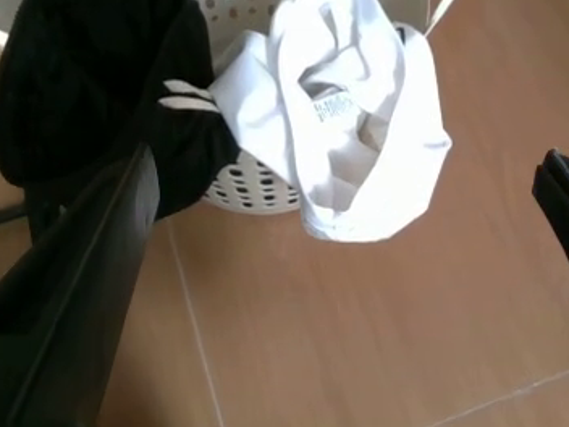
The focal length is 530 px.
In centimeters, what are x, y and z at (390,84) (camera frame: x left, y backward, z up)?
(-8.9, -42.6, 10.6)

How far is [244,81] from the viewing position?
17.09 inches

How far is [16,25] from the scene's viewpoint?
0.457m

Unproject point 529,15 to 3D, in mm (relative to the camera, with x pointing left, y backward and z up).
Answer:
(-452, -924, 364)

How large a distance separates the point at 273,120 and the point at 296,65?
0.187 ft

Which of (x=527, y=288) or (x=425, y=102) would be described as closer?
(x=425, y=102)

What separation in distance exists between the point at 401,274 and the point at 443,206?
127 mm

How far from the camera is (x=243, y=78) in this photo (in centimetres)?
43.5

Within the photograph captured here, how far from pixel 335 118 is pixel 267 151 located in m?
0.063

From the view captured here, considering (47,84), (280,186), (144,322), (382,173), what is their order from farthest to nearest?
(144,322) → (280,186) → (47,84) → (382,173)

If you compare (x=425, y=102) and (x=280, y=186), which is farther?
(x=280, y=186)

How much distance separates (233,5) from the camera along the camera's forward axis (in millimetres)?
781

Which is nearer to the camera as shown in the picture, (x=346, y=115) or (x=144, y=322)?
(x=346, y=115)

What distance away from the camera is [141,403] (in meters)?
0.703

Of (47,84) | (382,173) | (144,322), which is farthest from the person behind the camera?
(144,322)

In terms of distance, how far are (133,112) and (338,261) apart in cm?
40.0

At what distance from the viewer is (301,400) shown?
69.5cm

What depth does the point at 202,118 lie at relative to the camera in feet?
1.441

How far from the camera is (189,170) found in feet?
1.452

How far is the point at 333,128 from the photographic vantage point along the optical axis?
435 millimetres

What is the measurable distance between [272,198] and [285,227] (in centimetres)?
12.1

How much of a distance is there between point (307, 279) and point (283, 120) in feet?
1.203

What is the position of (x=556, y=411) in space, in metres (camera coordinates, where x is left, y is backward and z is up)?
(-0.359, -0.678, -0.260)
